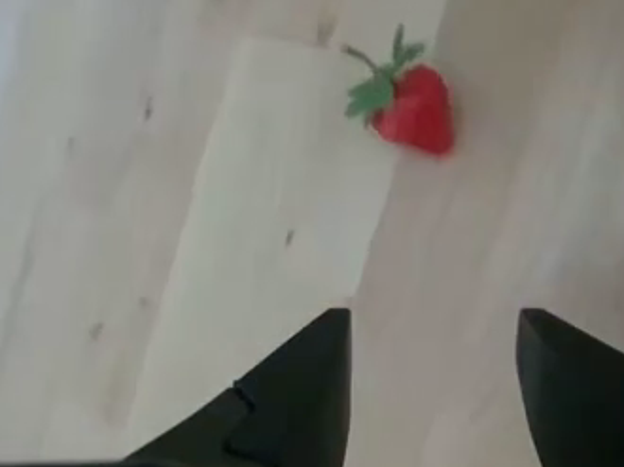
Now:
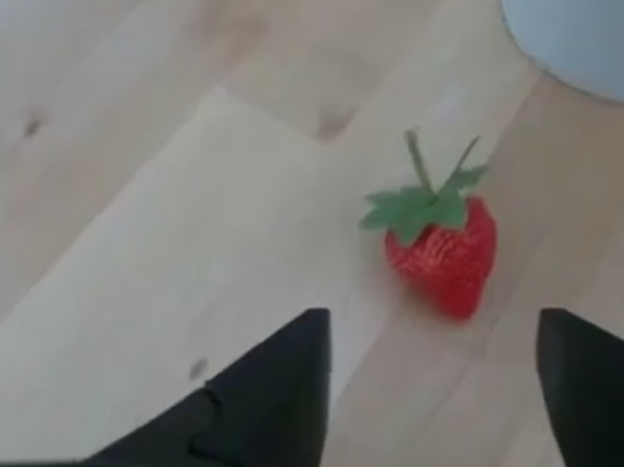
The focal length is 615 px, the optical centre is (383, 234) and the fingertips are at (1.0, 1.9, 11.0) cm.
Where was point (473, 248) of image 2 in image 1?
[424, 108]
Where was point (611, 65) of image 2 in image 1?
out of view
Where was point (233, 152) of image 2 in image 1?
[266, 81]
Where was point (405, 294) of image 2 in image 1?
[400, 148]
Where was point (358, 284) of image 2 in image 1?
[367, 152]
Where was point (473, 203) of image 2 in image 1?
[419, 71]
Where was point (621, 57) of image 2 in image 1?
out of view
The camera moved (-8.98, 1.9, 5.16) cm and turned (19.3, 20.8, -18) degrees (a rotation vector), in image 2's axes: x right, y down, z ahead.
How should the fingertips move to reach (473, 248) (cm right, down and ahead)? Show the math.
Same point in image 1: (424, 108)
Lens distortion: small
Corrected for the turn = (424, 108) rotated by (-19.3, -20.8, 18) degrees = (203, 298)
Shift in x = 203 - 473 = -270 px
Pixels from centre = 203 - 383 = -180 px
Depth = (focal length · move right - pixels from centre · move ahead) / shift = (615 · (-8.98) - (-180) · 5.16) / (-270) = (-5522.7 - (-928.8)) / (-270) = -4593.9 / (-270) = 17.0 cm
Right of the camera = (x - centre x) · depth / focal length = (473 - 383) · 17.0 / 615 = 2.5 cm
Down from the camera = (y - centre y) · depth / focal length = (248 - 234) · 17.0 / 615 = 0.4 cm
Offset = (right, down, depth) - fingertips = (2.5, 0.4, 17.0) - (1.0, 1.9, 11.0) = (1.5, -1.5, 6.0) cm
Between the fingers? no
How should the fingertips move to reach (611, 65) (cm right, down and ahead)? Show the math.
Same point in image 1: out of view, so can't triangulate
Depth ≈ 20.8 cm
Right of the camera = (x - centre x) · depth / focal length = (611 - 383) · 20.8 / 615 = 7.7 cm
Down from the camera = (y - centre y) · depth / focal length = (65 - 234) · 20.8 / 615 = -5.7 cm
Offset = (right, down, depth) - fingertips = (7.7, -5.7, 20.8) - (1.0, 1.9, 11.0) = (6.7, -7.6, 9.8) cm
Between the fingers? no
